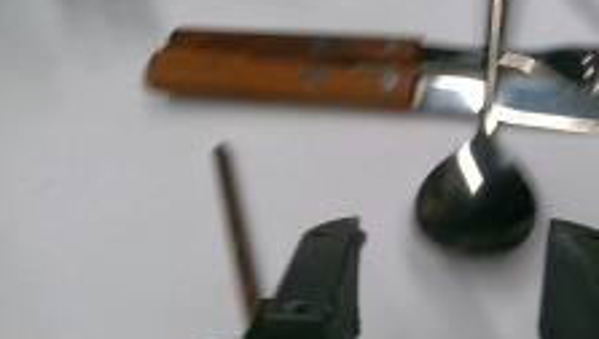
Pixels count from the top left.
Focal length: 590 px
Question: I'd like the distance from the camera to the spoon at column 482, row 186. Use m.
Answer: 0.165 m.

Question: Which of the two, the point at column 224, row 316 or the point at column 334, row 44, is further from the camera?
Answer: The point at column 334, row 44.

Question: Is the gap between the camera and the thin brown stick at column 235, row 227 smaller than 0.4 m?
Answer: Yes.

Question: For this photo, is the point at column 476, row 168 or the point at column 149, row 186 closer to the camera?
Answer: The point at column 476, row 168.

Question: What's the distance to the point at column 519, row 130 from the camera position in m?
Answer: 0.189 m.

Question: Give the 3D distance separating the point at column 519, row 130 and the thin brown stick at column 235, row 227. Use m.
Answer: 0.099 m.

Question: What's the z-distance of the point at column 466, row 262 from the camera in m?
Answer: 0.165 m.

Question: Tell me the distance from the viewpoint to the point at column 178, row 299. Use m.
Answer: 0.181 m.

